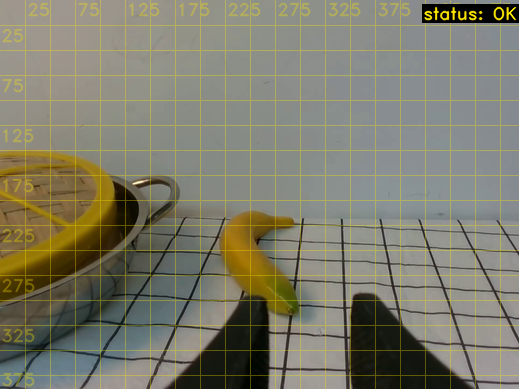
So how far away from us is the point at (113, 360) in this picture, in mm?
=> 393 mm
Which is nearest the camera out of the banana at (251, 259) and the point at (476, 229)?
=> The banana at (251, 259)
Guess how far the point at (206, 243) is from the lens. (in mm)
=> 556 mm
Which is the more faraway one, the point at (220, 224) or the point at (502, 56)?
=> The point at (220, 224)
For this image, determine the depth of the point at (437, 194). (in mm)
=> 590 mm
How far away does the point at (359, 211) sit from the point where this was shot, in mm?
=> 608 mm
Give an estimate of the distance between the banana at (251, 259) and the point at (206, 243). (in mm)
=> 105 mm
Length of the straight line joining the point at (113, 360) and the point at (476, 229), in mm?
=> 425 mm
